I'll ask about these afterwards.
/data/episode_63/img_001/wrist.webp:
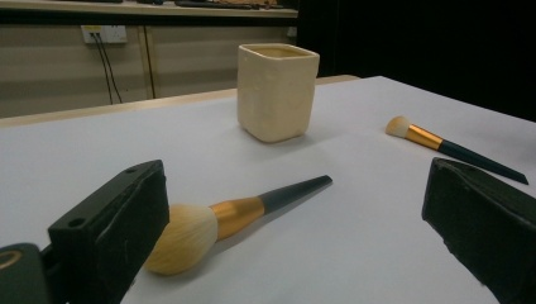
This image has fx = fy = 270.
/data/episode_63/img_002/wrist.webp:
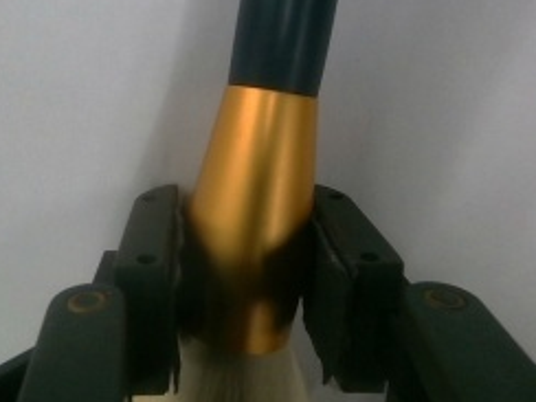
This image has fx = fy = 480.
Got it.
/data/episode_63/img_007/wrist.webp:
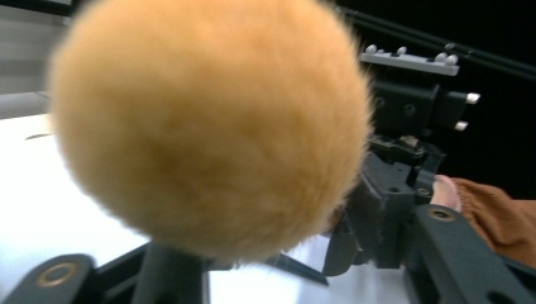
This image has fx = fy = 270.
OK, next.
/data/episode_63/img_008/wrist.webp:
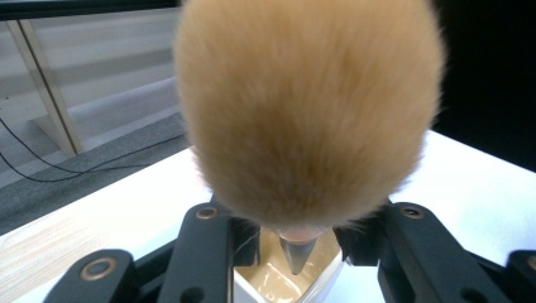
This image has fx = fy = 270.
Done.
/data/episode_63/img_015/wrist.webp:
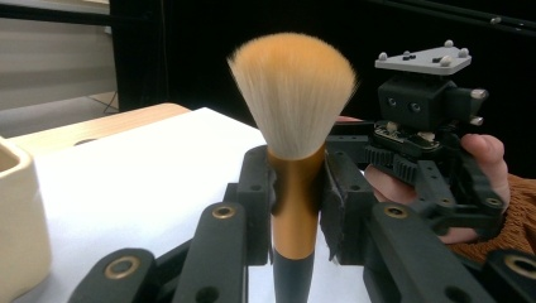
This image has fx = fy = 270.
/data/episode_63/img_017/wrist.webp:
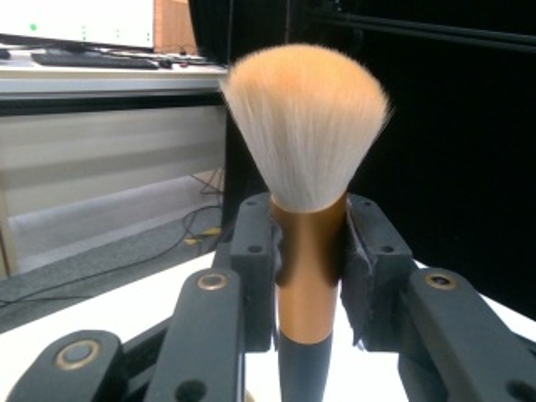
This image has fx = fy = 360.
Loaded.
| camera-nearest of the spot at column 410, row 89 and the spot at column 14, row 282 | the spot at column 410, row 89 |
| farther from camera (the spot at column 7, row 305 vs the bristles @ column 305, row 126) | the spot at column 7, row 305 |
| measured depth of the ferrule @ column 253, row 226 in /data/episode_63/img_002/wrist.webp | 7.4 cm |
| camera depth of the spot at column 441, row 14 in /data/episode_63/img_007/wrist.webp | 89.1 cm |
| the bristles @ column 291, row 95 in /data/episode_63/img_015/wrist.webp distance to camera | 7.5 cm |
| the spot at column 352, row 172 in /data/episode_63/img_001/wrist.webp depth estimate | 30.9 cm |
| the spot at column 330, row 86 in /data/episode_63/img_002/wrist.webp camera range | 10.2 cm |
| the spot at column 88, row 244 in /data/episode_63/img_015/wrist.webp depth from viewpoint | 25.0 cm |
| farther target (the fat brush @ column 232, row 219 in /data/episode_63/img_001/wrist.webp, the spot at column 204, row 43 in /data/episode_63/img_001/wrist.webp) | the spot at column 204, row 43 in /data/episode_63/img_001/wrist.webp |
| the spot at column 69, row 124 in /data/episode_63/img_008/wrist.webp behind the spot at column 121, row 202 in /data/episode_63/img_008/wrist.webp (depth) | 86.6 cm |
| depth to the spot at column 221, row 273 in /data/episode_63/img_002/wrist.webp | 7.5 cm |
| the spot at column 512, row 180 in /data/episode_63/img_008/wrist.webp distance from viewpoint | 41.5 cm |
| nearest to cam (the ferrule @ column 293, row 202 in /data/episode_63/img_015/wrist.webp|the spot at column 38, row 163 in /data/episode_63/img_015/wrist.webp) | the ferrule @ column 293, row 202 in /data/episode_63/img_015/wrist.webp |
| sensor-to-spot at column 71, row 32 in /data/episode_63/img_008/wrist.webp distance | 105.3 cm |
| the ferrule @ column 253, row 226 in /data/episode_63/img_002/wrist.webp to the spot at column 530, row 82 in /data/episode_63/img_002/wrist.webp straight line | 7.2 cm |
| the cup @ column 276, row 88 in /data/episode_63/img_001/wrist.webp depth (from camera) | 31.0 cm |
